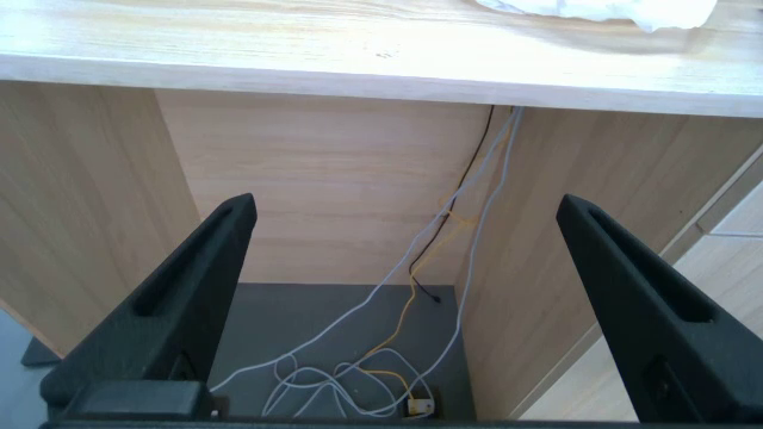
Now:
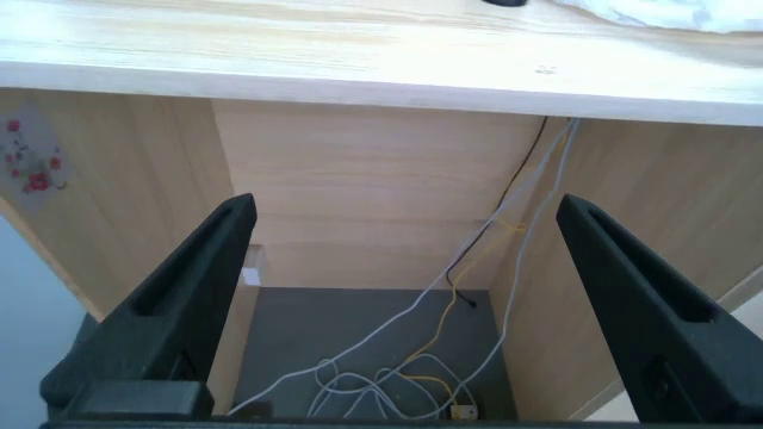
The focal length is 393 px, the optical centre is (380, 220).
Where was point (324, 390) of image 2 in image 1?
[282, 384]
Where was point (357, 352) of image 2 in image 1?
[317, 346]
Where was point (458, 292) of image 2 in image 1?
[421, 287]
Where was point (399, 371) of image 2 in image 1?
[359, 365]
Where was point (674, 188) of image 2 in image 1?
[596, 179]
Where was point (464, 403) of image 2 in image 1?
[421, 397]
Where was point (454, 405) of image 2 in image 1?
[411, 399]
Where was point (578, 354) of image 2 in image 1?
[522, 346]
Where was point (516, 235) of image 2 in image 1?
[474, 229]
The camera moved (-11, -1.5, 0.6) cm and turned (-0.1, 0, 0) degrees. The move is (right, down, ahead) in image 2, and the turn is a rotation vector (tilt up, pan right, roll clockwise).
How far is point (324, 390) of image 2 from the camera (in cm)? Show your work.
In image 1: (282, 384)
Lens distortion: small
Corrected for the turn = (282, 384) rotated by (0.1, 0, 0) degrees = (282, 383)
Parallax in x = 282 - 324 = -42 px
Pixels from centre = 282 - 380 = -98 px
Depth = (focal length × move right - pixels from centre × move ahead) / parallax = (393 × (-11) - (-98) × 0.6) / (-42) = (-4323 - (-58.8)) / (-42) = -4264.2 / (-42) = 101.5 cm
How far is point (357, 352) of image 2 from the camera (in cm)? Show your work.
In image 1: (317, 346)
Lens distortion: small
Corrected for the turn = (317, 346) rotated by (0.1, 0, 0) degrees = (317, 345)
Parallax in x = 317 - 357 = -40 px
Pixels from centre = 317 - 380 = -63 px
Depth = (focal length × move right - pixels from centre × move ahead) / parallax = (393 × (-11) - (-63) × 0.6) / (-40) = (-4323 - (-37.8)) / (-40) = -4285.2 / (-40) = 107.1 cm
